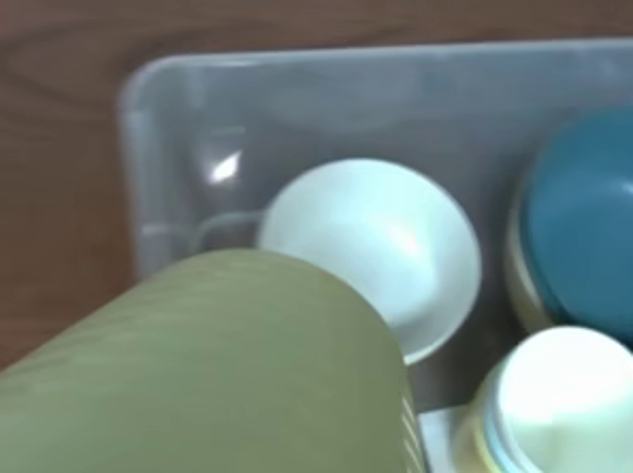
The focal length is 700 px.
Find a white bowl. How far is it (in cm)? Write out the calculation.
Position in the image: (365, 220)
Edges: (300, 178), (469, 311)
Size in the image = √((469 - 300)² + (311 - 178)²) = 215 px
Real size ≈ 11.8 cm
Distance = focal length × real size / size in the image = 700 × 11.8 / 215 = 38.4 cm
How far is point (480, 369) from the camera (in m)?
0.44
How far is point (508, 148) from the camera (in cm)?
44.0
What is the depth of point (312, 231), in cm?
39.7
